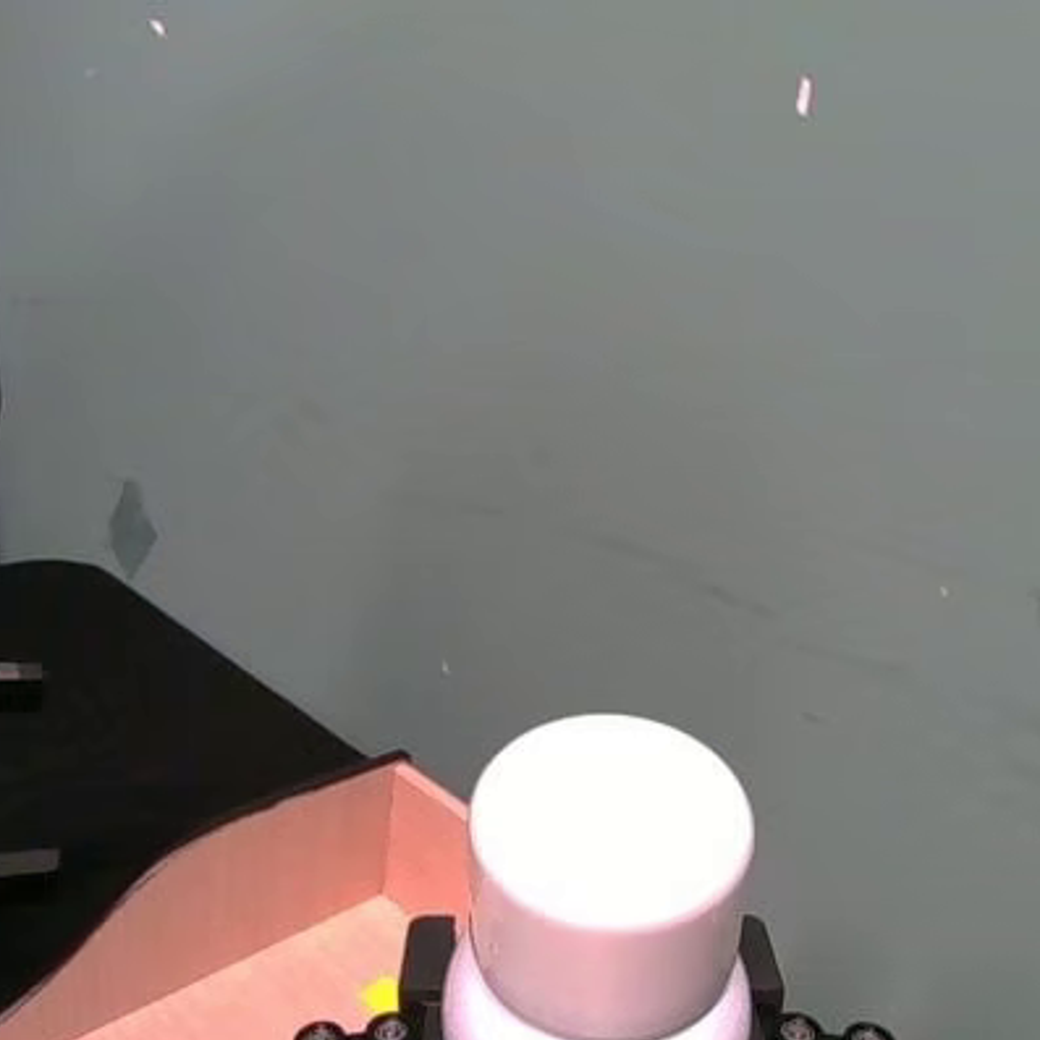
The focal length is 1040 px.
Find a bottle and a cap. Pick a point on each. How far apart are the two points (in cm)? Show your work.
Bottle: at (593, 1009), depth: about 11.8 cm
Cap: at (611, 826), depth: about 12.2 cm
Gap in the image plane: about 2.1 cm
Depth gap = 12.2 - 11.8 = 0.4 cm
Total distance = sqrt(gap in the image plane^2 + depth gap^2) = sqrt(2.1^2 + 0.4^2) = 2.1 cm
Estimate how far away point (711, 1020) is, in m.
0.128
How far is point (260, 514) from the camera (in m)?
0.643
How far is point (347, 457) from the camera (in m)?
0.571
